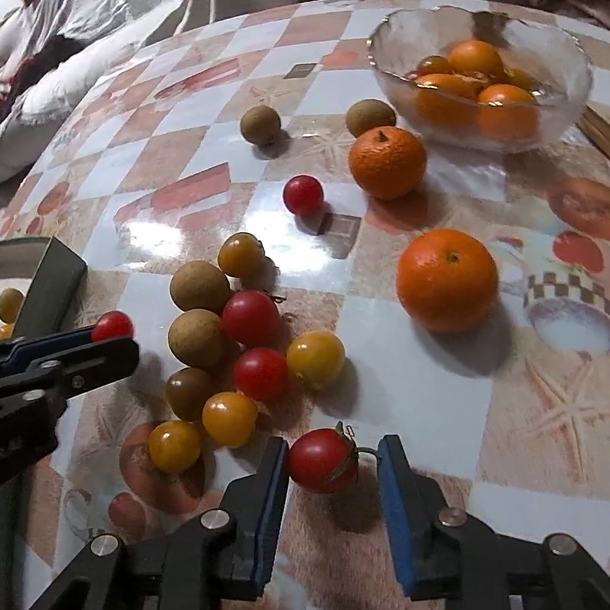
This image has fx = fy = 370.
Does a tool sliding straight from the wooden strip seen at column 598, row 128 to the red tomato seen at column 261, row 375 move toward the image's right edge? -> no
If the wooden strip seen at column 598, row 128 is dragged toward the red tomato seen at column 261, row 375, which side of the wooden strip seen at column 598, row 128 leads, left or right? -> left
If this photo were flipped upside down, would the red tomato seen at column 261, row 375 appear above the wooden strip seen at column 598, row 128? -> yes
